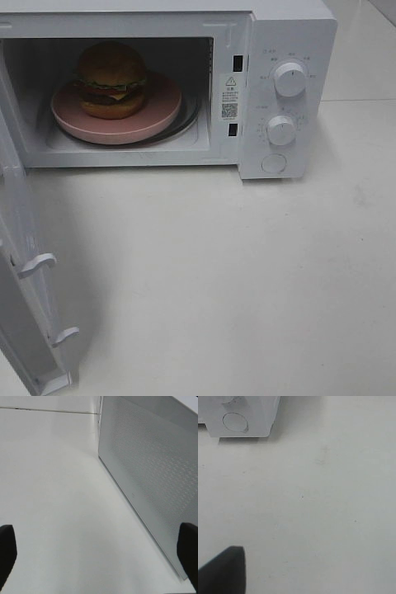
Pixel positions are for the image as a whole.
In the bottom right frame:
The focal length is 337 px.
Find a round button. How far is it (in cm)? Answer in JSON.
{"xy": [234, 422], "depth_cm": 49.3}
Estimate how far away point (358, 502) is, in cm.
43.8
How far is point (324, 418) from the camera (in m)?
0.560
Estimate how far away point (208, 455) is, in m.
0.504
